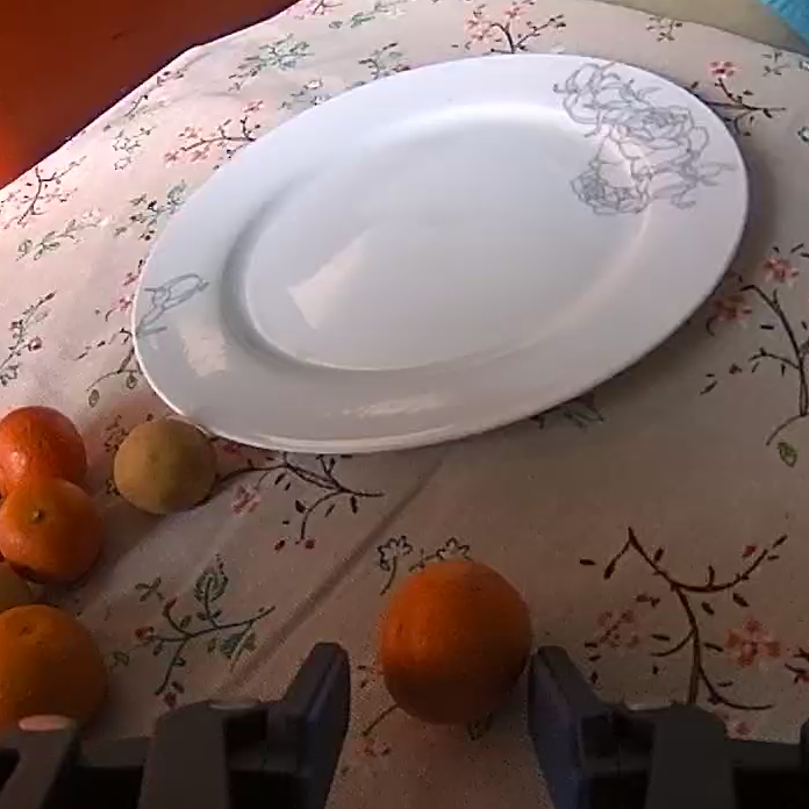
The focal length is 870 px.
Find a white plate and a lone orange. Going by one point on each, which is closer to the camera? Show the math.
White plate: at (445, 251), depth ≈ 27.0 cm
Lone orange: at (453, 638), depth ≈ 14.1 cm
Compare the depths: 14.1 < 27.0
Closer: lone orange
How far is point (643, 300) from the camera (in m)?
0.222
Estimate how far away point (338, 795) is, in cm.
17.0
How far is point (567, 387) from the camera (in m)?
0.206
